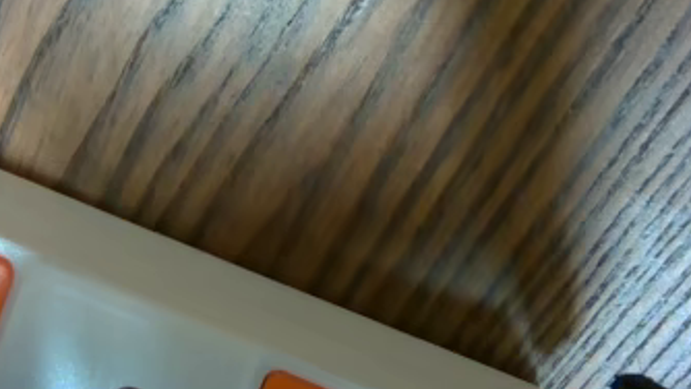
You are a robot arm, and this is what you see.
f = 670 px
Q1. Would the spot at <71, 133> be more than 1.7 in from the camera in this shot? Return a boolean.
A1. True

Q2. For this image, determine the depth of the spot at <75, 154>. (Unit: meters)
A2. 0.105 m

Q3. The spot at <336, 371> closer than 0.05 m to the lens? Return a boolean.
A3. False

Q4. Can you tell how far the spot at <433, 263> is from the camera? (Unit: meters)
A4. 0.108 m

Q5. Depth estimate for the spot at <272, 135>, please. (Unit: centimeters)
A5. 10.2 cm

